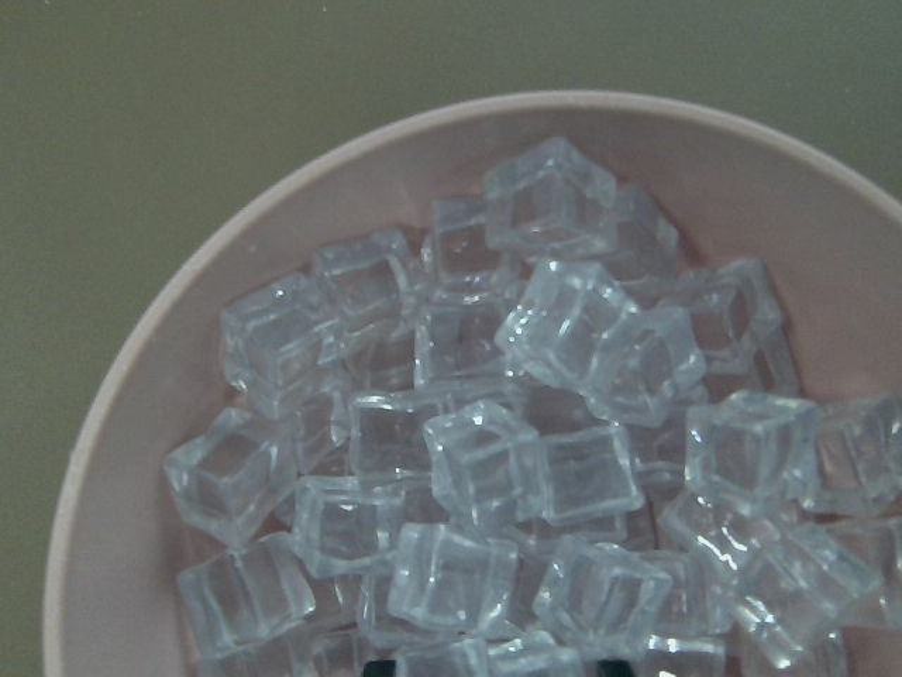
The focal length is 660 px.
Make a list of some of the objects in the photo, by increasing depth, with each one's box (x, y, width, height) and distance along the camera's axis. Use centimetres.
pink bowl: [44, 92, 858, 585]; 13.9 cm
clear plastic ice cube: [685, 391, 132, 127]; 14.2 cm
clear plastic ice cube: [483, 137, 133, 121]; 14.4 cm
clear plastic ice cube: [163, 408, 134, 139]; 14.6 cm
clear plastic ice cube: [731, 523, 148, 146]; 14.7 cm
clear plastic ice cube: [495, 260, 142, 132]; 14.7 cm
clear plastic ice cube: [581, 307, 125, 120]; 15.3 cm
clear plastic ice cube: [533, 536, 139, 124]; 15.3 cm
clear plastic ice cube: [537, 422, 107, 104]; 15.3 cm
clear plastic ice cube: [178, 533, 138, 124]; 15.3 cm
clear plastic ice cube: [801, 395, 101, 121]; 15.3 cm
clear plastic ice cube: [423, 401, 118, 129]; 15.4 cm
clear plastic ice cube: [421, 196, 100, 106]; 15.5 cm
clear plastic ice cube: [311, 227, 108, 128]; 15.5 cm
clear plastic ice cube: [660, 258, 122, 116]; 15.5 cm
clear plastic ice cube: [388, 523, 129, 115]; 15.6 cm
clear plastic ice cube: [414, 283, 107, 105]; 15.7 cm
clear plastic ice cube: [292, 475, 111, 102]; 16.0 cm
clear plastic ice cube: [350, 391, 97, 86]; 16.1 cm

